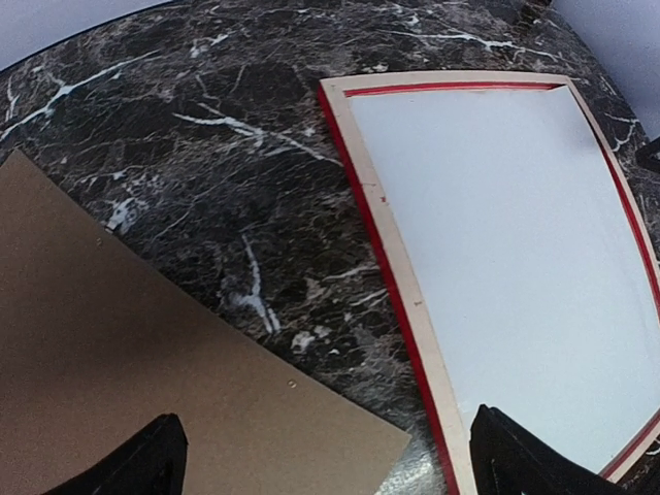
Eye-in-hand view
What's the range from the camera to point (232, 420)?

20.2 cm.

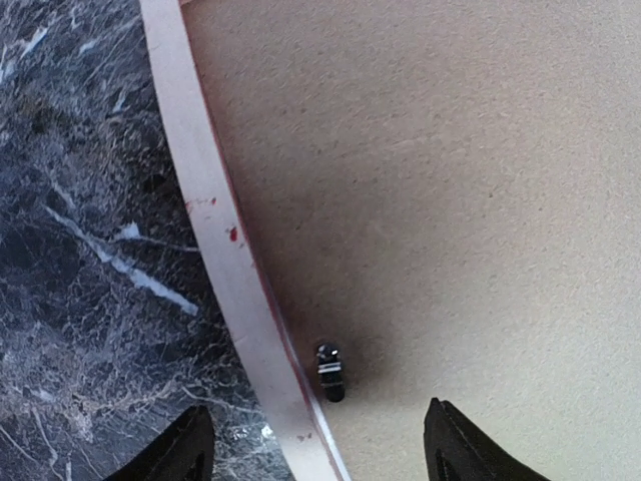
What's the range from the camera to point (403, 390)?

11.9 cm.

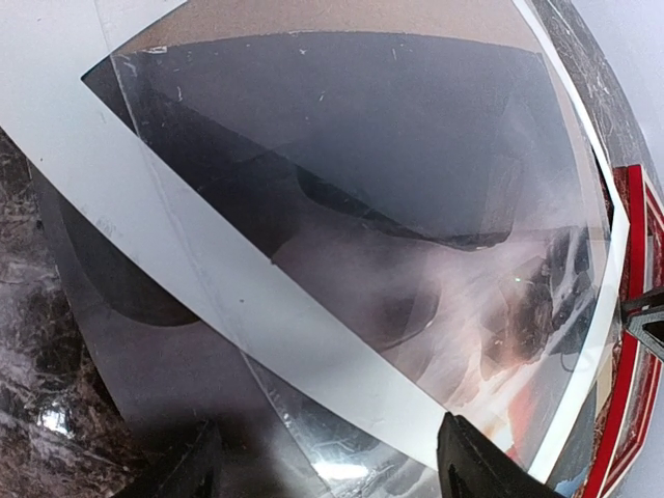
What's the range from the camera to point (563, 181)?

20.5 cm.

